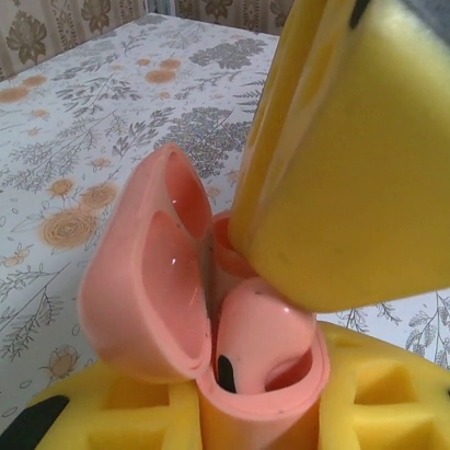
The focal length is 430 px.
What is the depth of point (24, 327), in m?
0.271
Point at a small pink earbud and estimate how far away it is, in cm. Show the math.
Position in the image: (264, 334)
Opposite edges: (222, 388), (284, 298)
Size in the image = sqrt((284 - 222)^2 + (388 - 298)^2) = 109 px
Physical size: about 1.7 cm
Distance from the camera = focal length * physical size / size in the image = 430 * 1.7 / 109 = 6.7 cm
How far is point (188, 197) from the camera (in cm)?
8.0
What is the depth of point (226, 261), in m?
0.076
